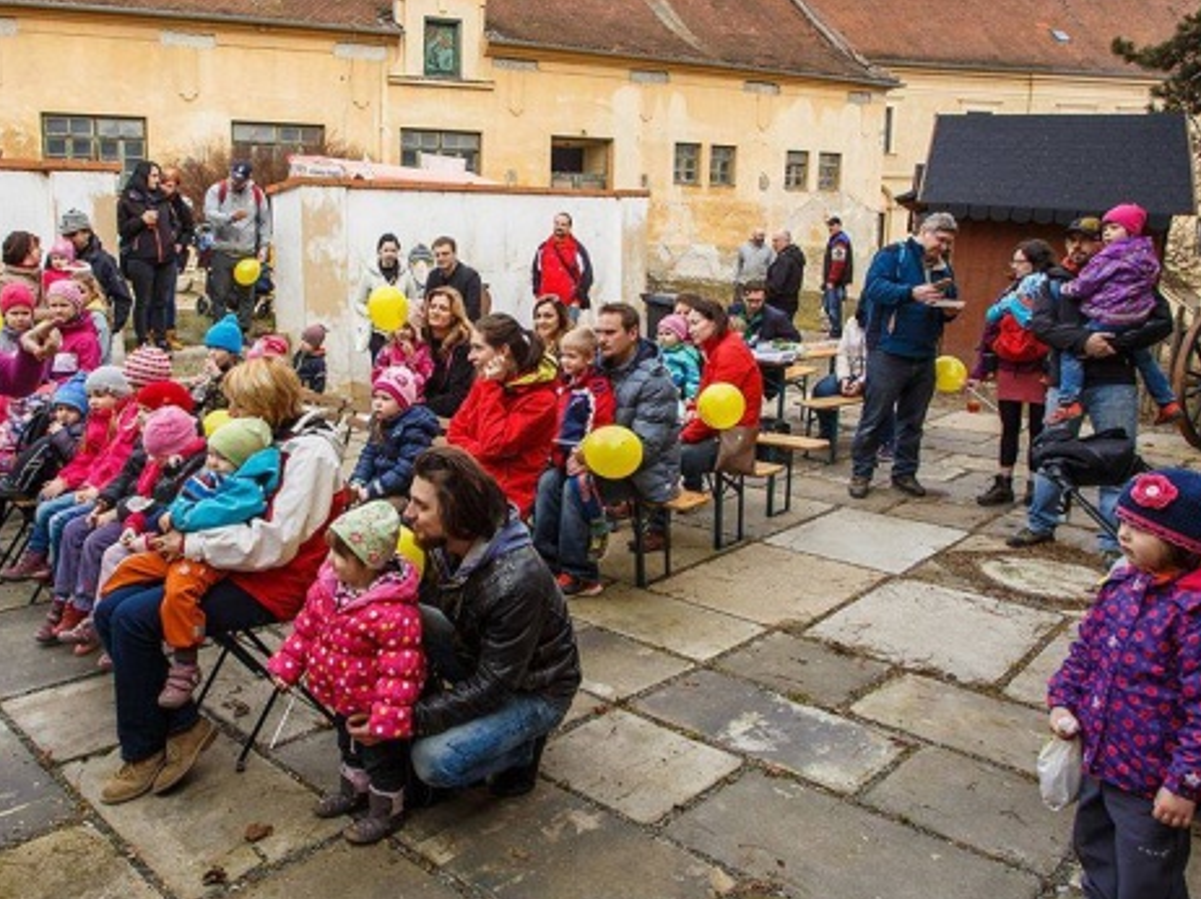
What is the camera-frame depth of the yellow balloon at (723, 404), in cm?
582.8
